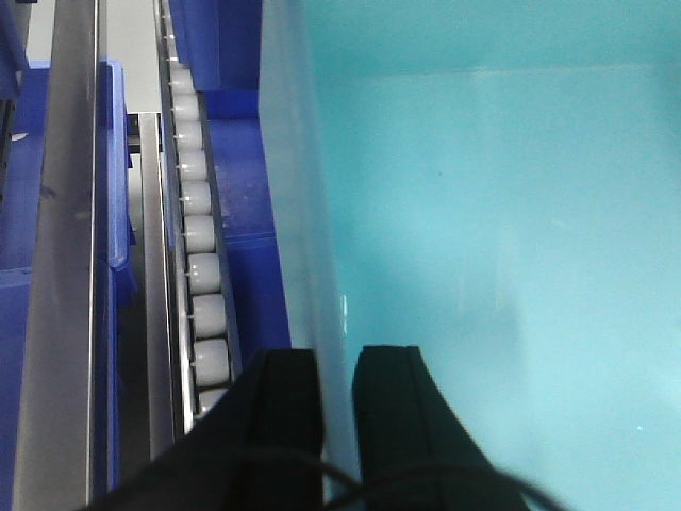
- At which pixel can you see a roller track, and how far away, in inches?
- 203,276, 15.7 inches
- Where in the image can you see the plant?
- Plant not visible
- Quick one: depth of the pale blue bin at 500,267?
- 8.5 inches
